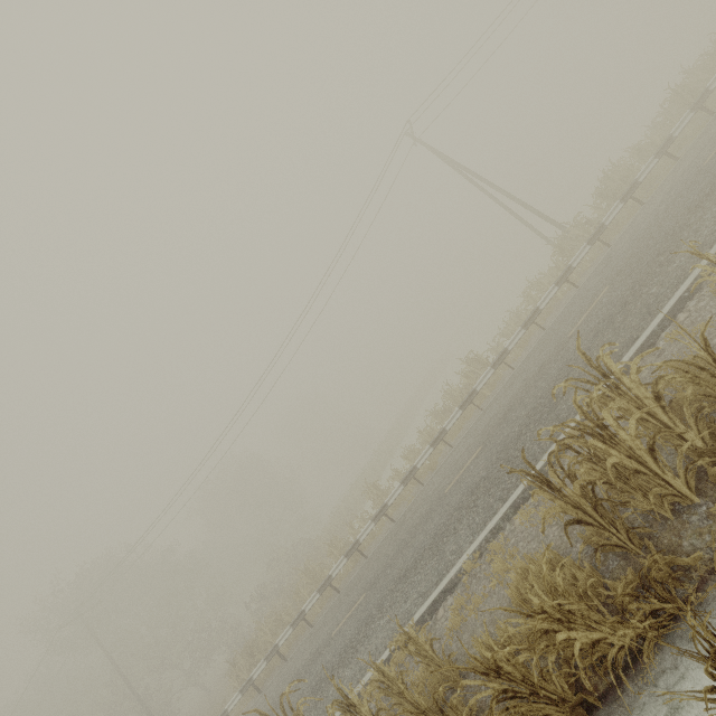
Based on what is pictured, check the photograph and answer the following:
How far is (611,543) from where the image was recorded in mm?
3947

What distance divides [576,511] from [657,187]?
614 inches

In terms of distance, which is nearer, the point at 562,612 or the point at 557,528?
the point at 562,612

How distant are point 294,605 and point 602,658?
22221mm

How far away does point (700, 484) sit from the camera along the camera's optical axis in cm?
391

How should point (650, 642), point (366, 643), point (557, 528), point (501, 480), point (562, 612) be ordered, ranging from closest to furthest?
point (562, 612)
point (650, 642)
point (557, 528)
point (501, 480)
point (366, 643)

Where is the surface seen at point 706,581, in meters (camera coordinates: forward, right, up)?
(3.43, 3.34, -2.14)

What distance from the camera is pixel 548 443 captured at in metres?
7.26

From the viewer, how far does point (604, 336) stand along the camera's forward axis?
8.20 m

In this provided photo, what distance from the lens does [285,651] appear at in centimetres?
1709

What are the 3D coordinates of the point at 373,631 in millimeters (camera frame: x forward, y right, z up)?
(8695, 367, -6644)

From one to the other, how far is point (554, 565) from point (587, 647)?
127cm

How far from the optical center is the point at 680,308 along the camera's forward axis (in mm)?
6496

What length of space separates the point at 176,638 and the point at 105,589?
25.3 ft

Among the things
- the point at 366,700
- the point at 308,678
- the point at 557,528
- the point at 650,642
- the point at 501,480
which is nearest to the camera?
the point at 650,642

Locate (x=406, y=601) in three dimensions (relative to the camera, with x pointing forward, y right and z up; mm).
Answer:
(8180, 1112, -5560)

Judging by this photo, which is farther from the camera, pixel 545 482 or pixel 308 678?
pixel 308 678

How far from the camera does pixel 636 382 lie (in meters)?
3.89

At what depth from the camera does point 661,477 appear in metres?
3.75

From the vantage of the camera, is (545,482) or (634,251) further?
(634,251)

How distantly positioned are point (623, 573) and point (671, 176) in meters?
14.4
